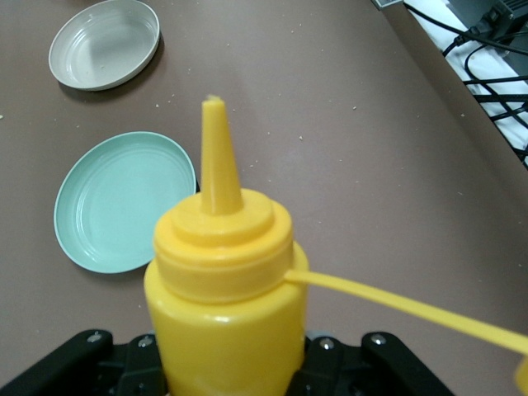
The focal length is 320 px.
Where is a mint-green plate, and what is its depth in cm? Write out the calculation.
Pixel: (114, 195)
Opposite edges: (79, 264), (161, 135)
Size in pixels = √((161 − 79)² + (264 − 135)²) = 153 px
True size ≈ 19.7 cm
Distance from the camera = focal length × true size ÷ size in pixels = 320 × 19.7 ÷ 153 = 41.2 cm
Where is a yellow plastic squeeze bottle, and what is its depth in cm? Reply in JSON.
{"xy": [228, 315], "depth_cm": 8.3}
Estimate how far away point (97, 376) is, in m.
0.105
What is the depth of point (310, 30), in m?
0.512
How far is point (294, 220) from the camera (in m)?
0.399
